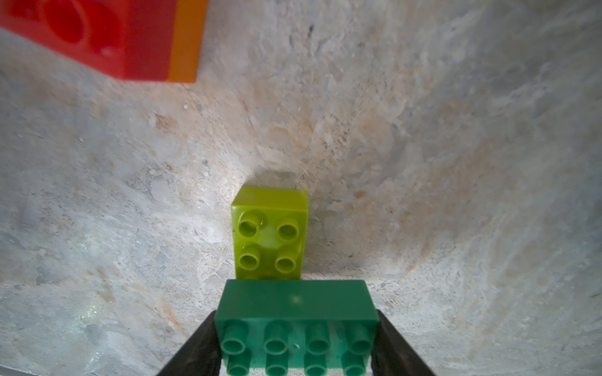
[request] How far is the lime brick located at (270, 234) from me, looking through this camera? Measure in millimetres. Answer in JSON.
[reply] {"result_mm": 88}
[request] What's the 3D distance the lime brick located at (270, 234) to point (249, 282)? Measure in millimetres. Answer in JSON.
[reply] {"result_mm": 22}
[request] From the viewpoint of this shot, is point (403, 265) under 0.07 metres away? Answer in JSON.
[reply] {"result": false}
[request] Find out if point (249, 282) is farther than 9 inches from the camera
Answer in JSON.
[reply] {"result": false}
